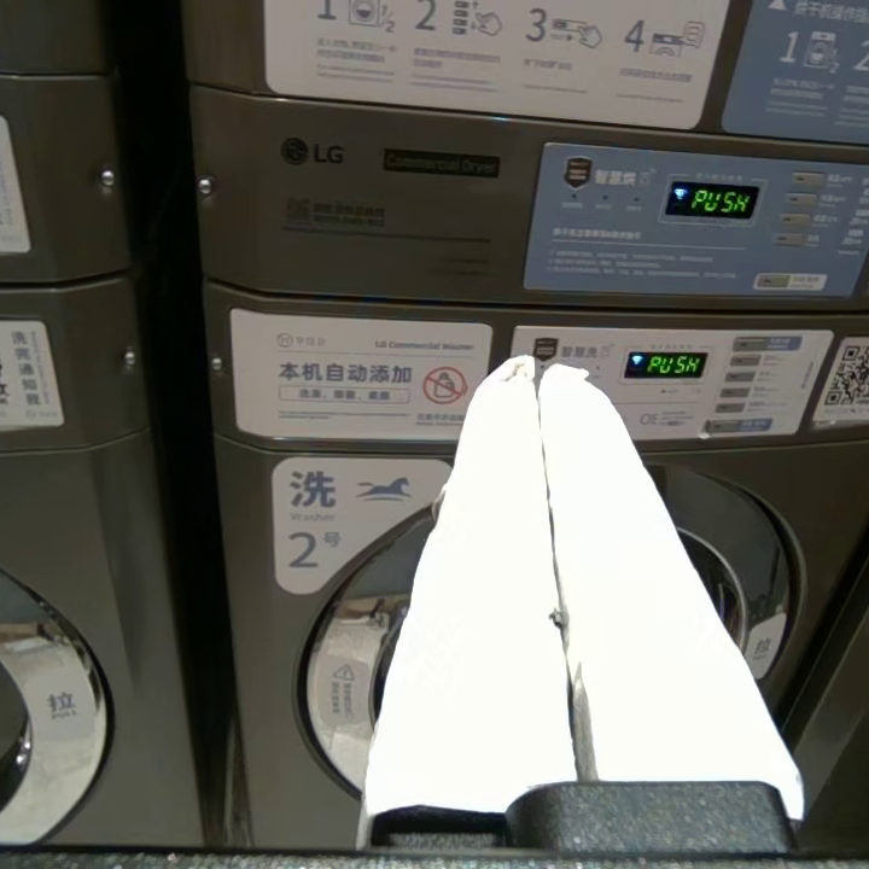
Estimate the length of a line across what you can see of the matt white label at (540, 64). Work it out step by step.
True span ~ 28.5 cm
Opposite edges: (267, 64), (713, 64)
Apparent span = 713 - 267 = 446 px
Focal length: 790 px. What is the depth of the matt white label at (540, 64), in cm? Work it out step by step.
Distance = focal length * true span / apparent span = 790 * 28.5 / 446 = 50.5 cm
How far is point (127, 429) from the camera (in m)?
0.63
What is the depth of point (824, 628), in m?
0.95
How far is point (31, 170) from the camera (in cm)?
49.5
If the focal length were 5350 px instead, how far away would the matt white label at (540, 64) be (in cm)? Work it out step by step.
Distance = focal length * true span / apparent span = 5350 * 28.5 / 446 = 341.9 cm
